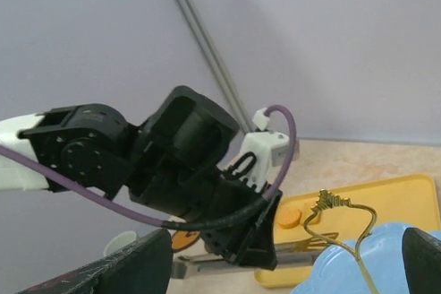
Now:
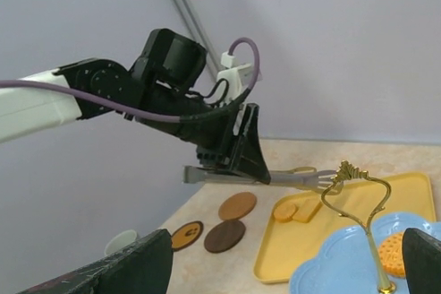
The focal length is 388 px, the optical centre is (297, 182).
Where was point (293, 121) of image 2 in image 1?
[296, 120]
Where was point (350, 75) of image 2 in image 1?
[353, 74]
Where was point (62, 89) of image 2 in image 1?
moved
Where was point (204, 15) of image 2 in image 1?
[205, 12]
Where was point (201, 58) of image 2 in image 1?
moved
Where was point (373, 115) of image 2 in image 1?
[377, 114]
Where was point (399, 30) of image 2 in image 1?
[404, 29]
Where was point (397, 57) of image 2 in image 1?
[402, 56]
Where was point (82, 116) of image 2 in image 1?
moved
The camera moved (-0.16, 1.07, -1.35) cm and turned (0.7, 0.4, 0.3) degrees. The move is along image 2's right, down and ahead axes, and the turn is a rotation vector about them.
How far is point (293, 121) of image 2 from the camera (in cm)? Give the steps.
Same point in image 1: (296, 120)
Lens distortion: small
With the camera's turn undone = (296, 120) rotated by (-0.7, -0.4, -0.3) degrees = (293, 125)
Shift in y = 125 − 121 = 4 px, too small to triangulate
Depth by eye ≈ 101.1 cm
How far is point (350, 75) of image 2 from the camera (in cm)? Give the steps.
Same point in image 1: (353, 74)
Lens distortion: small
With the camera's turn undone = (353, 74) rotated by (-0.7, -0.4, -0.3) degrees = (350, 79)
Shift in y = 79 − 75 = 4 px, too small to triangulate
Depth by eye ≈ 82.8 cm
